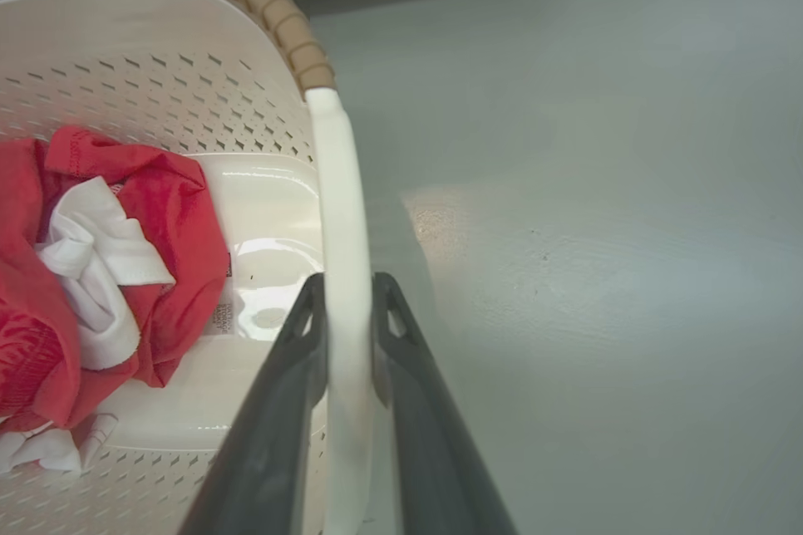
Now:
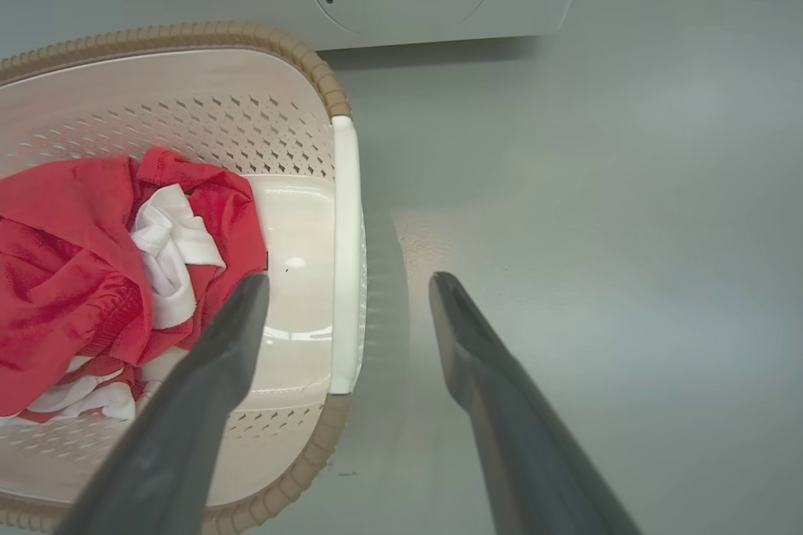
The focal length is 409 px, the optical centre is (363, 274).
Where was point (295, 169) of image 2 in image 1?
[257, 145]
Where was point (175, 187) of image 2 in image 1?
[97, 181]
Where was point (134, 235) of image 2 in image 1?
[43, 254]
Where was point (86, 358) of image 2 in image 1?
[0, 419]
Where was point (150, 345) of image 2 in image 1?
[85, 392]
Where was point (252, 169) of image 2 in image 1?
[201, 146]
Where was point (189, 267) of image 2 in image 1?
[124, 289]
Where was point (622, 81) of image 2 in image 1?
[669, 4]
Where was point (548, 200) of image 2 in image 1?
[583, 164]
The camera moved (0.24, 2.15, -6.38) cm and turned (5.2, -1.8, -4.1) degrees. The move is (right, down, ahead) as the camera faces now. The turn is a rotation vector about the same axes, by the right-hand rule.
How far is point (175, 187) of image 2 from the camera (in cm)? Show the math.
Match in image 1: (97, 181)
Lens distortion: small
Corrected for the turn = (97, 181) rotated by (-5.2, 1.8, 4.1) degrees = (125, 203)
Shift in x = 125 - 175 = -50 px
Pixels from centre = 125 - 363 = -238 px
Depth = (focal length * move right - pixels from centre * move ahead) / shift = (409 * 0.24 - (-238) * (-6.38)) / (-50) = (98.16 - 1518.44) / (-50) = -1420.28 / (-50) = 28.4 cm
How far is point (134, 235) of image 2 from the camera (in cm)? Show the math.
Match in image 1: (43, 254)
Lens distortion: small
Corrected for the turn = (43, 254) rotated by (-5.2, 1.8, 4.1) degrees = (65, 269)
Shift in x = 65 - 134 = -69 px
Pixels from centre = 65 - 363 = -298 px
Depth = (focal length * move right - pixels from centre * move ahead) / shift = (409 * 0.24 - (-298) * (-6.38)) / (-69) = (98.16 - 1901.24) / (-69) = -1803.08 / (-69) = 26.1 cm
